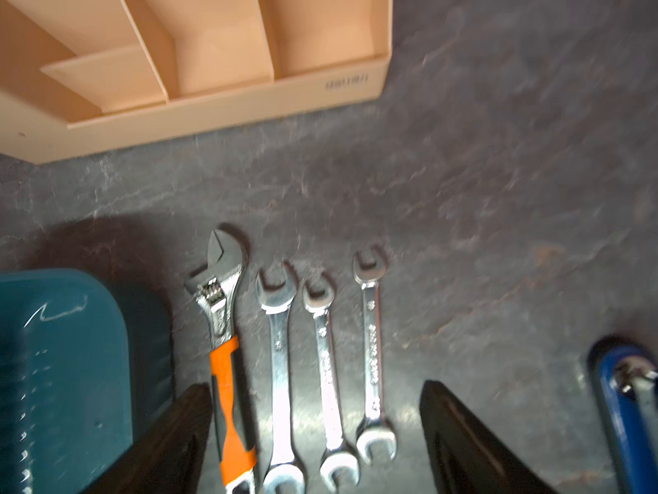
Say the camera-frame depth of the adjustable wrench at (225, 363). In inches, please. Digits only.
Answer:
8.5
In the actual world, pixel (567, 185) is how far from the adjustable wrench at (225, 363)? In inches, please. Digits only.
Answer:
11.7
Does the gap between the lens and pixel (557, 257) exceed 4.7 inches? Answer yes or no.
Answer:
Yes
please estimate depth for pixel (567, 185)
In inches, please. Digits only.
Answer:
9.0
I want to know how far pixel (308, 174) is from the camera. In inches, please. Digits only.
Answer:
9.4
